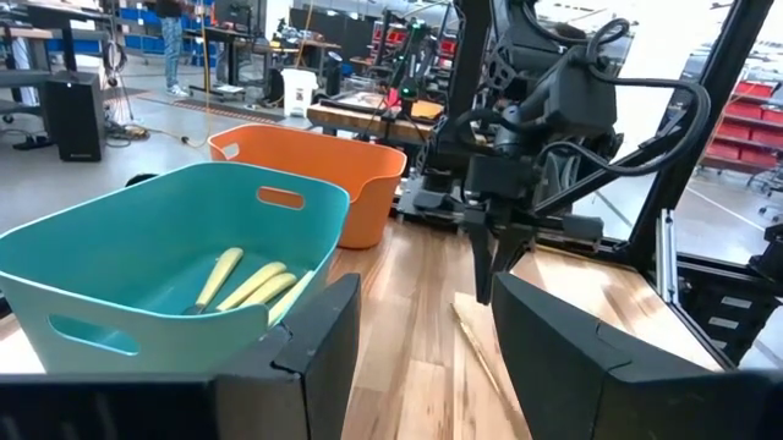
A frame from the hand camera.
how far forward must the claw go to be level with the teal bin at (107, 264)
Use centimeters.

21.2

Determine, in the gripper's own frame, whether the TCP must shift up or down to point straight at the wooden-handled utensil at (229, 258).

down

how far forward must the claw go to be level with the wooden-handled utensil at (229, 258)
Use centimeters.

33.0

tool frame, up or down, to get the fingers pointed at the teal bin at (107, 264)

down

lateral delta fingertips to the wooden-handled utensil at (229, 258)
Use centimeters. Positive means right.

-20.7

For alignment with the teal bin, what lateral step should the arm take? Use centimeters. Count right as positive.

-26.1

